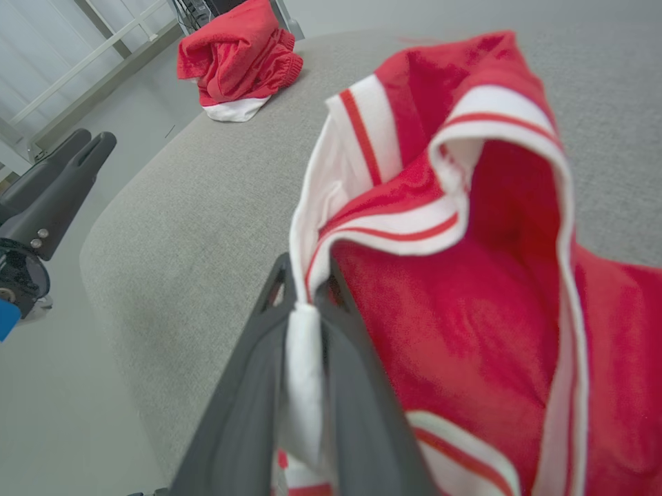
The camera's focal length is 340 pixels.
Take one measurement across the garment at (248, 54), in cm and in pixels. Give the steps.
Real size ≈ 13.5 cm
Endpoints: (198, 91), (283, 29)
Apparent size = √((283 − 198)² + (91 − 29)²) = 105 px
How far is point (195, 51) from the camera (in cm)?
41.7
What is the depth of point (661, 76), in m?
0.208
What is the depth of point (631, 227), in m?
0.159
